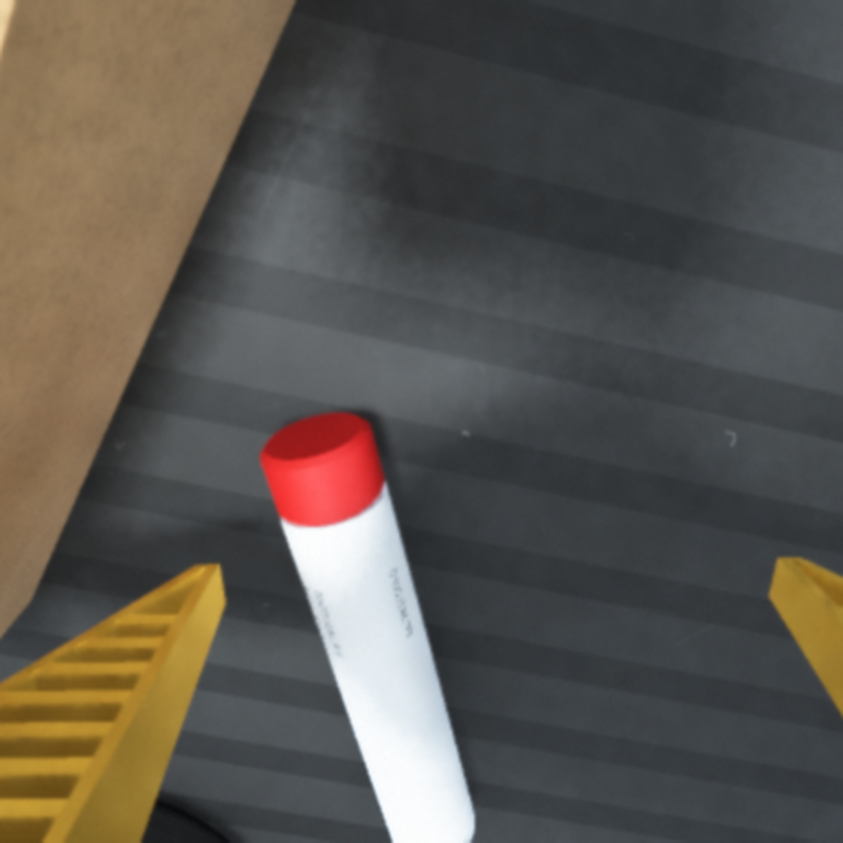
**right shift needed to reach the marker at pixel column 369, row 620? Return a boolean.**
False

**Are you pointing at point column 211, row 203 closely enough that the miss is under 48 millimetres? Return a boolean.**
False

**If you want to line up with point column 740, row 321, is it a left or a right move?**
Right

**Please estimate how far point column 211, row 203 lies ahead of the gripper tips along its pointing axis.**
1.6 centimetres

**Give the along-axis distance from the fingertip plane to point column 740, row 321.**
1.4 centimetres

